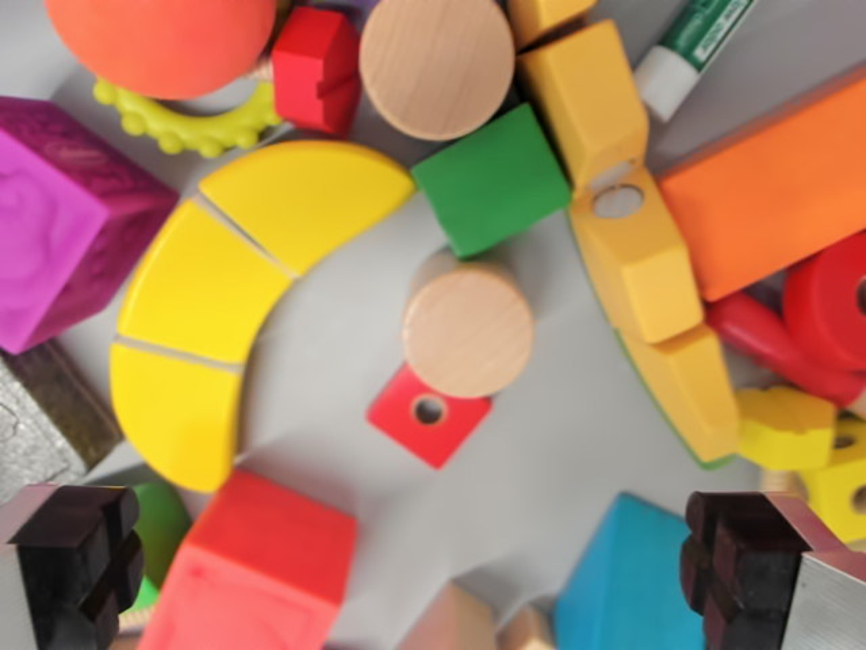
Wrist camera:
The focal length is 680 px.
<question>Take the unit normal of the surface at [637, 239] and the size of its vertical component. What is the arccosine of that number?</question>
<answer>Approx. 61 deg</answer>
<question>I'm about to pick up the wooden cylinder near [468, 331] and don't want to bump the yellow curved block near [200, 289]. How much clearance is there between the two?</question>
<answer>Approx. 0.041 m</answer>
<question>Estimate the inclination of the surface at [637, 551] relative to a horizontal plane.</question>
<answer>Approx. 46 deg</answer>
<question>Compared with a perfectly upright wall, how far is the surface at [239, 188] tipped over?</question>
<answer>Approx. 74 deg</answer>
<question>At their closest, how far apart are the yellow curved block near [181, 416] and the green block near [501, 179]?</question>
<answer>Approx. 0.087 m</answer>
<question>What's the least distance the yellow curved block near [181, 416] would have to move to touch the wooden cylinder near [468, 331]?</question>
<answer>Approx. 0.062 m</answer>
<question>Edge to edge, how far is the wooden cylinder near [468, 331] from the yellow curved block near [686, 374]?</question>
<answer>Approx. 0.037 m</answer>
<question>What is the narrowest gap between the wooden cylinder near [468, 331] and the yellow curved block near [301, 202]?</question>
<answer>Approx. 0.020 m</answer>
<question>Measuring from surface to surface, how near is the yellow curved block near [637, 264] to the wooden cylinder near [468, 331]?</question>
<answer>Approx. 0.026 m</answer>
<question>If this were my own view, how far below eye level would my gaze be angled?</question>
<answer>Approx. 74 deg</answer>
